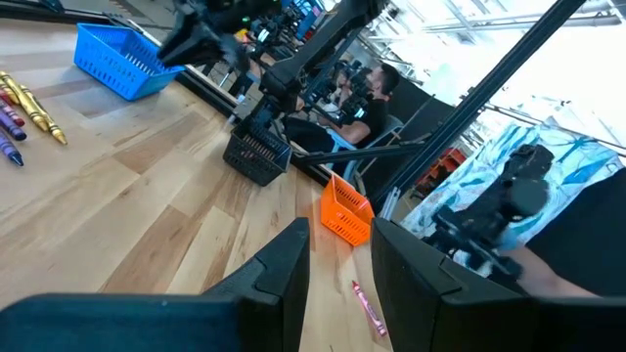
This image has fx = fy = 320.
- nearest fingertip candidate the yellow crayon near (x=57, y=133) vs the pink crayon near (x=364, y=302): The yellow crayon.
- distance from fingertips to the black basket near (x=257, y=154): 43.5 centimeters.
